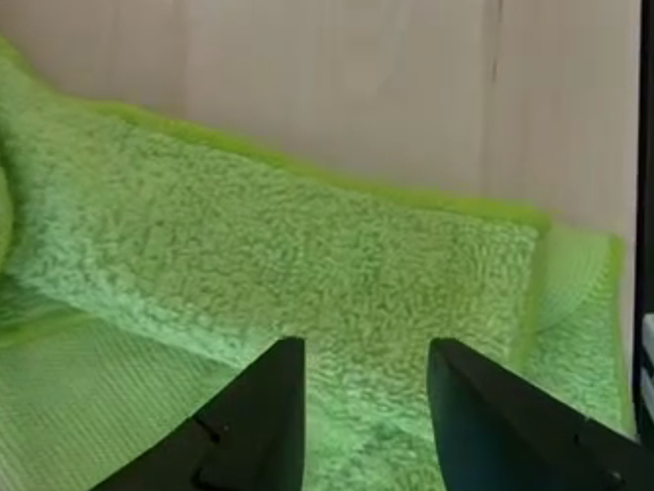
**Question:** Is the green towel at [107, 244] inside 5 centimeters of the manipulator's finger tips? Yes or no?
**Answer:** No.

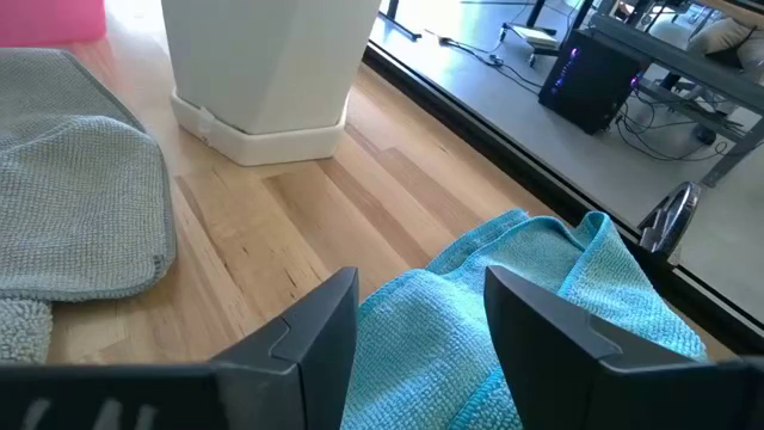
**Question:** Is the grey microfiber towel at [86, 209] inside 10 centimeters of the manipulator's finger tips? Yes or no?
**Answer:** No.

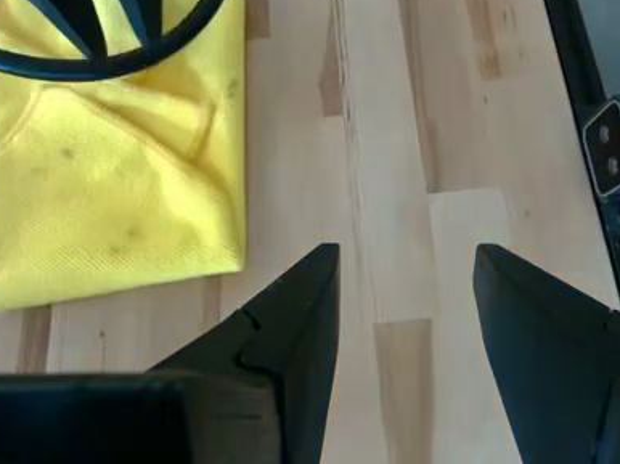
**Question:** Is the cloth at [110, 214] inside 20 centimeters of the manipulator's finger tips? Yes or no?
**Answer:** No.

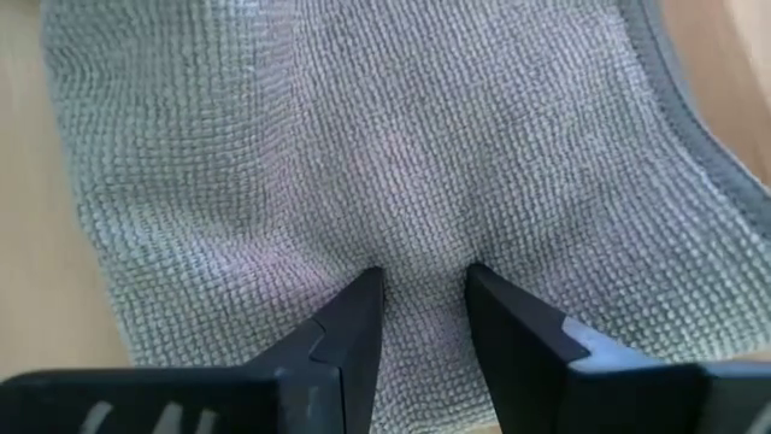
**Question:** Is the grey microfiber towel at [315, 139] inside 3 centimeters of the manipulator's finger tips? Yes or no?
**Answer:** No.

